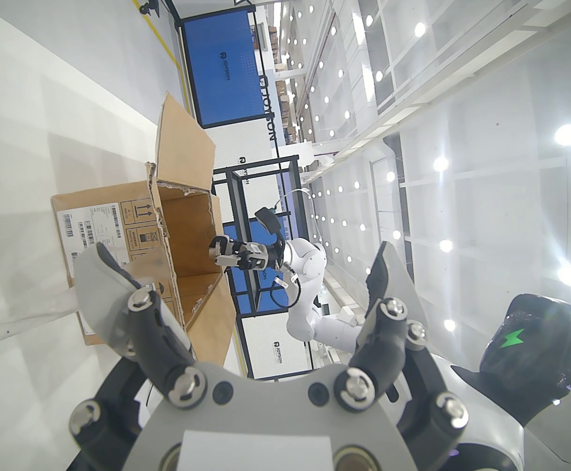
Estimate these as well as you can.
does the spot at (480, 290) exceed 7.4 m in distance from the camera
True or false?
False.
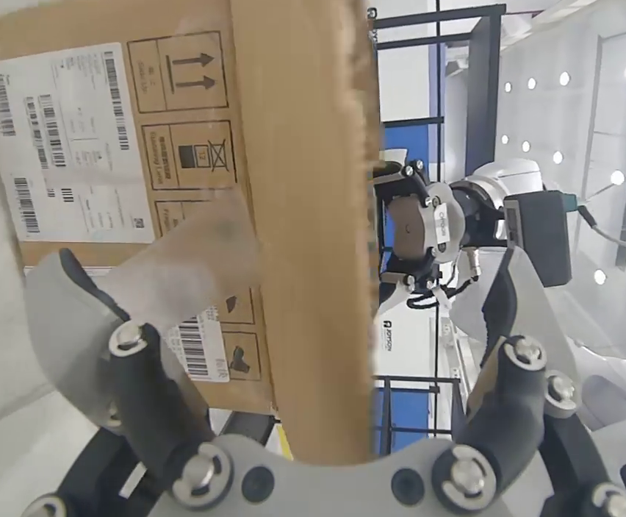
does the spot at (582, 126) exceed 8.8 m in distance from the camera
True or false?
False.
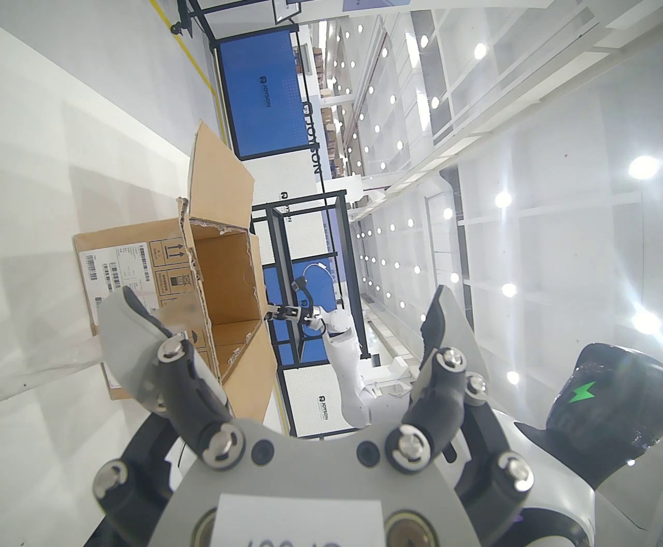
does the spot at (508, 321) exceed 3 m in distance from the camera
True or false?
True.
